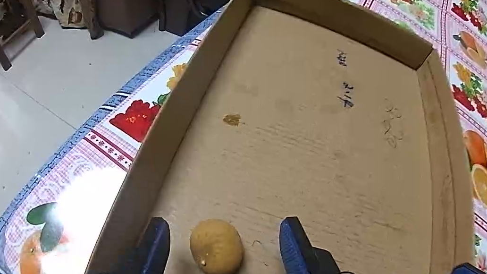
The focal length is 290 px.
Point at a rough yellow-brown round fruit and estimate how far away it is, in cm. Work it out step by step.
Position in the image: (215, 243)
Edges: (190, 248), (243, 248)
Size in pixels = 243 - 190 = 53 px
Real size ≈ 2.6 cm
Distance = focal length * real size / size in pixels = 290 * 2.6 / 53 = 14.2 cm
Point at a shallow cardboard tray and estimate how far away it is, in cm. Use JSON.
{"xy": [347, 134], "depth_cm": 20.3}
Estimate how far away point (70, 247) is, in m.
0.147
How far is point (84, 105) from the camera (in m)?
1.174
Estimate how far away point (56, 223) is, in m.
0.153
